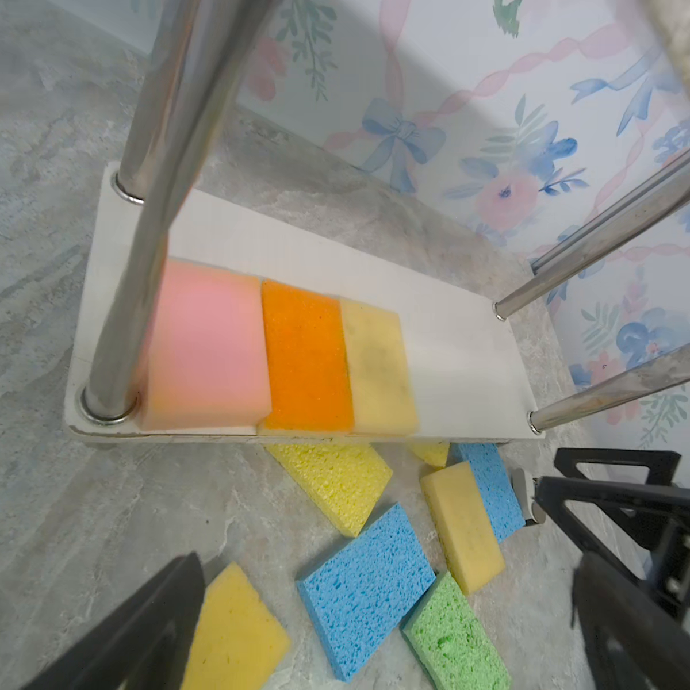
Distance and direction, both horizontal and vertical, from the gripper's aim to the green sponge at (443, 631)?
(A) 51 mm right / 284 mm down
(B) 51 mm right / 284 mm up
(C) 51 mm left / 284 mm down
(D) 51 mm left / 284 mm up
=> A
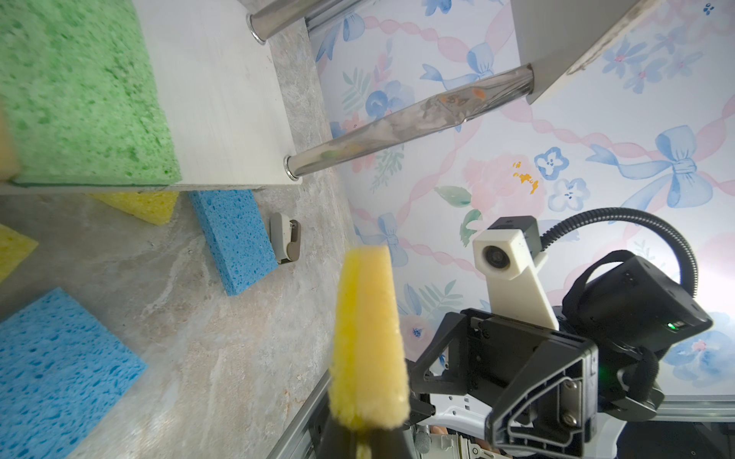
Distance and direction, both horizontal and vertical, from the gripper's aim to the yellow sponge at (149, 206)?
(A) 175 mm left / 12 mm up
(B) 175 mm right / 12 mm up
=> A
